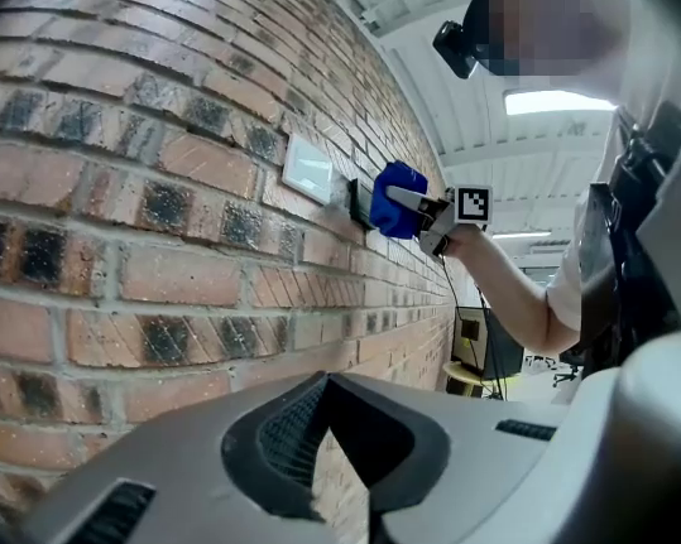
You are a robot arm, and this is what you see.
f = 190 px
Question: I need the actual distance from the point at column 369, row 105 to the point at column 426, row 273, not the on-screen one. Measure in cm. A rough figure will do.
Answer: 75 cm.

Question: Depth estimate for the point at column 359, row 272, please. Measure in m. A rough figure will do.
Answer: 0.40 m.

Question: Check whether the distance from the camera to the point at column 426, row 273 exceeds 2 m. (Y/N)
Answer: N.

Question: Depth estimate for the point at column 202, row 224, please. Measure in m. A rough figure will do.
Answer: 0.16 m.

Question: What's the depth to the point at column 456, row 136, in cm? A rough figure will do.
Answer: 193 cm.

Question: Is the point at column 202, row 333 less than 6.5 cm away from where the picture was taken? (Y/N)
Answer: N.

